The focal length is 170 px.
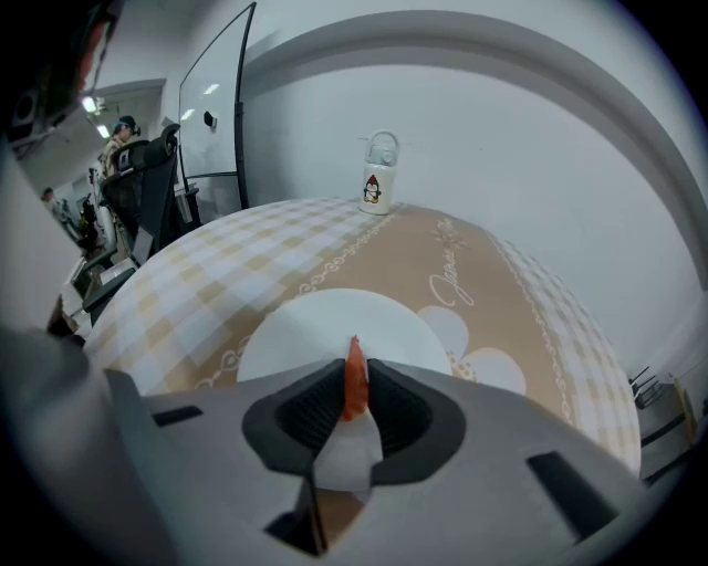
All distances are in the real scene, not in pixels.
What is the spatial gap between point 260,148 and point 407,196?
102.2 cm

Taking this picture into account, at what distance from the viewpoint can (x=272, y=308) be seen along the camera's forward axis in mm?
152

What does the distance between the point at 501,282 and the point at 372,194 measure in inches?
13.78

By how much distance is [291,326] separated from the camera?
0.425 ft

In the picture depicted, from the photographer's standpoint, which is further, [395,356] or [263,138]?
[263,138]

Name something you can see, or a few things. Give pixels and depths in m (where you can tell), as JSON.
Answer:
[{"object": "plate", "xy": [289, 333], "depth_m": 0.125}, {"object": "shrimp", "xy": [354, 389]}]

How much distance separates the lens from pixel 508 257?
33.2cm

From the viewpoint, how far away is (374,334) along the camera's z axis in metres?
0.136

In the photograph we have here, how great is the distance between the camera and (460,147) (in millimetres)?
432

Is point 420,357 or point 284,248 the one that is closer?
point 420,357

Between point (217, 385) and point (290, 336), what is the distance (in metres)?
0.068

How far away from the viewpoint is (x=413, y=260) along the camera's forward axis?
256mm

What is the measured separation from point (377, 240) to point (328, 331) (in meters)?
0.213

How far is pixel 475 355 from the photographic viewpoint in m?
0.127

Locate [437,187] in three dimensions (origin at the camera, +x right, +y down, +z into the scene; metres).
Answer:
(0.313, -0.347, 0.546)

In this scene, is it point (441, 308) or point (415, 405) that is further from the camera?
point (441, 308)

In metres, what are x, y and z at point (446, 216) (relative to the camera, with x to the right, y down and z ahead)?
(0.336, -0.231, 0.544)

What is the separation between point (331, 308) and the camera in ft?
0.486
